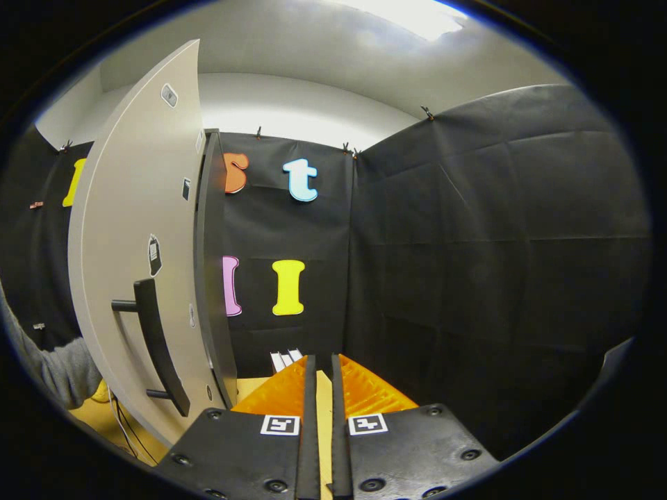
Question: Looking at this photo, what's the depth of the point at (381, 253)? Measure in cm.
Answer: 106.2 cm from the camera.

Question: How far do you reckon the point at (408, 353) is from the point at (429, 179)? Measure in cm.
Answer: It comes to 83.1 cm.

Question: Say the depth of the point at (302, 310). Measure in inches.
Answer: Approximately 44.6 in.

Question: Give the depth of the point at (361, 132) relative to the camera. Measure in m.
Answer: Depth: 1.814 m.

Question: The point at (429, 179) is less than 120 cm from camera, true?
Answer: Yes

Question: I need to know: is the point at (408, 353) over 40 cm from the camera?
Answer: Yes

